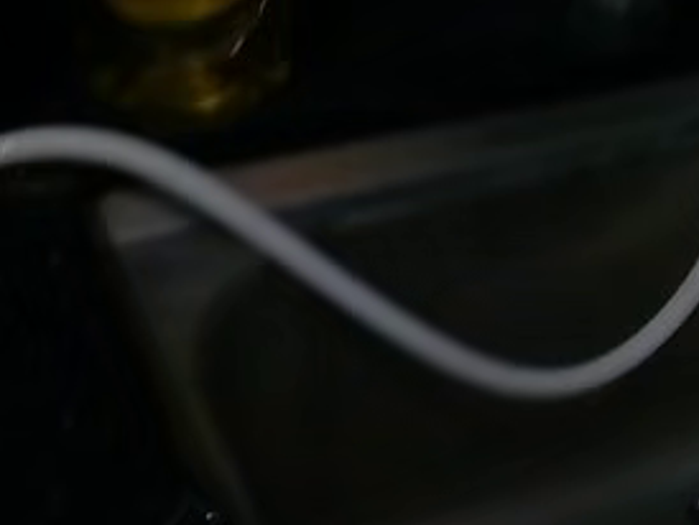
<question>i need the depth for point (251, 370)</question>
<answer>Approx. 14.7 in</answer>
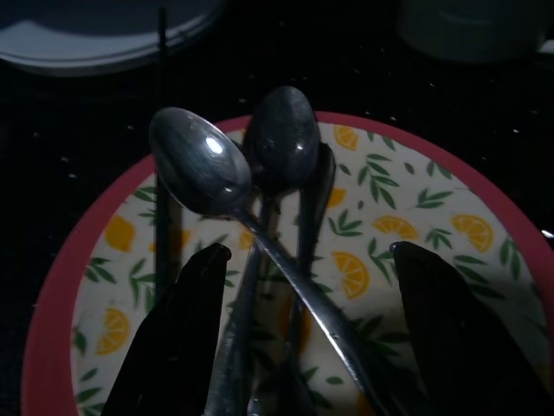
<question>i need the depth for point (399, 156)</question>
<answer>Approx. 7.6 in</answer>
